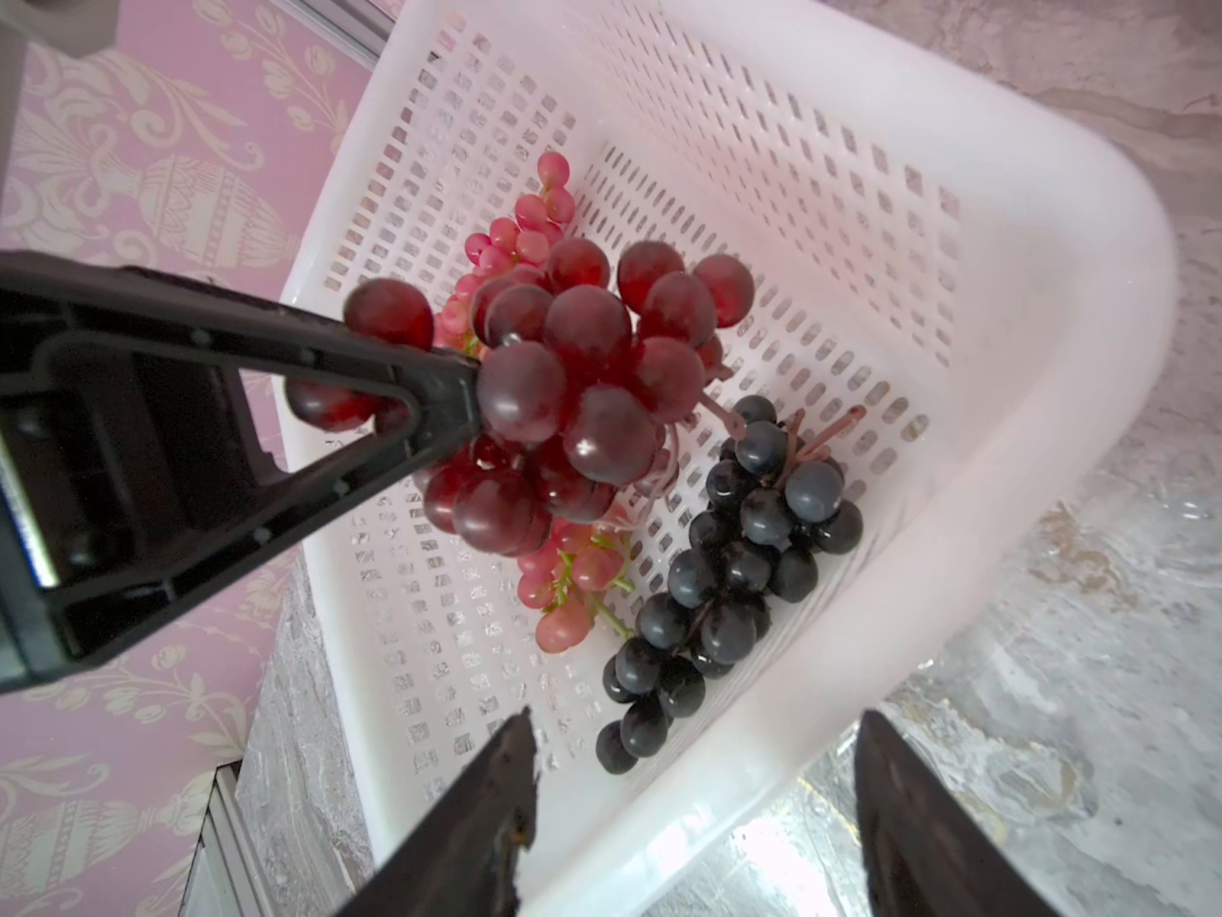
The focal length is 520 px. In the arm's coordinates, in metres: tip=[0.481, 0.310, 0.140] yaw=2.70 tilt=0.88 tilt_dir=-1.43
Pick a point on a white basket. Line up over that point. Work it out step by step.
White basket: at (952, 240)
Where the gripper would land: (734, 723)
Offset right in the picture ≈ 0.050 m
Offset up in the picture ≈ 0.101 m
Picture right, in the arm's axes = (cos(yaw), sin(yaw)) = (cos(2.70), sin(2.70)) = (-0.904, 0.427)
Picture up, in the arm's axes = (-sin(yaw), cos(yaw)) = (-0.427, -0.904)
Move = offset right × picture right + offset up × picture up = 0.050 × (-0.904, 0.427) + 0.101 × (-0.427, -0.904) = (-0.088, -0.070) m
Goal = tip + move = (0.481, 0.310) + (-0.088, -0.070) = (0.393, 0.240) m
Distance to move = √((-0.088)² + (-0.070)²) = 0.112 m
Already lined up (within 0.02 m)? 0.112 ≥ 0.02, so no
